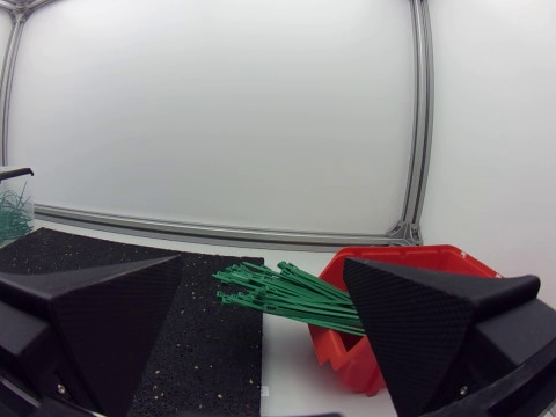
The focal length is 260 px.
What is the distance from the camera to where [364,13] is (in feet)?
1.68

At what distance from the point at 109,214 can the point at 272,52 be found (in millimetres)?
591

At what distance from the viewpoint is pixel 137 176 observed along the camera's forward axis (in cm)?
60.0

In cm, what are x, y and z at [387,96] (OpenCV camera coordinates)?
(27.5, -27.4, 57.3)

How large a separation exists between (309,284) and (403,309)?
251 mm

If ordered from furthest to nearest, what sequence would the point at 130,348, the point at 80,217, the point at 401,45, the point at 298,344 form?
1. the point at 80,217
2. the point at 401,45
3. the point at 298,344
4. the point at 130,348

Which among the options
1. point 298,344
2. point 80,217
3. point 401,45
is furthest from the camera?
point 80,217

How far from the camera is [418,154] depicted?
1.880 ft

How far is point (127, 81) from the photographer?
0.53 meters

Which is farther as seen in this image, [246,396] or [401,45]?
[401,45]

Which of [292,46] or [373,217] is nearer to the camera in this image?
[292,46]

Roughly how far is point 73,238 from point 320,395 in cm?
59.5

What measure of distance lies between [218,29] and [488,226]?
71.3 cm

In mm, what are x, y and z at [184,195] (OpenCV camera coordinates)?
(-228, -31, 618)

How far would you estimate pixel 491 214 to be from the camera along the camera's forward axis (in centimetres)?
35.4

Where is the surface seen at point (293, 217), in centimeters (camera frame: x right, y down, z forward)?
(3.8, 2.1, 64.2)

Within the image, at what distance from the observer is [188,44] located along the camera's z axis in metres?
0.52

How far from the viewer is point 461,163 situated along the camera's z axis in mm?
445

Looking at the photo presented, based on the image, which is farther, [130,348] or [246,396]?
[246,396]

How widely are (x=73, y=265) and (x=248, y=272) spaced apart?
35.6 centimetres

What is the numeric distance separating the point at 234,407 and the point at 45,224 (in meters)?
0.74

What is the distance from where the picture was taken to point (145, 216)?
24.67 inches

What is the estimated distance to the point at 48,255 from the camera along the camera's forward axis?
1.243ft
